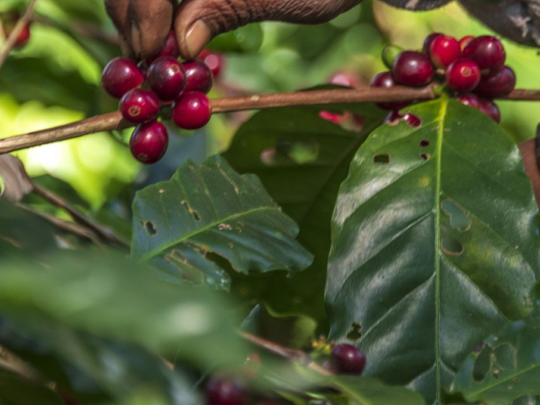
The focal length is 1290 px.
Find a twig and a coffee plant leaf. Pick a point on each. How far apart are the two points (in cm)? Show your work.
Twig: at (11, 45), depth ≈ 55.4 cm
Coffee plant leaf: at (301, 186), depth ≈ 51.6 cm
Gap in the image plane ≈ 13.6 cm
Depth gap = 55.4 - 51.6 = 3.8 cm
Distance = √(gap in the image plane² + depth gap²) = √(13.6² + 3.8²) = 14.1 cm
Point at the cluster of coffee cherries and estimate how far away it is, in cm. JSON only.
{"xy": [450, 70], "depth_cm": 48.4}
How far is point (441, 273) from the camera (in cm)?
43.8
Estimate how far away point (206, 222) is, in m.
0.43
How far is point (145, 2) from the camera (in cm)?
46.6
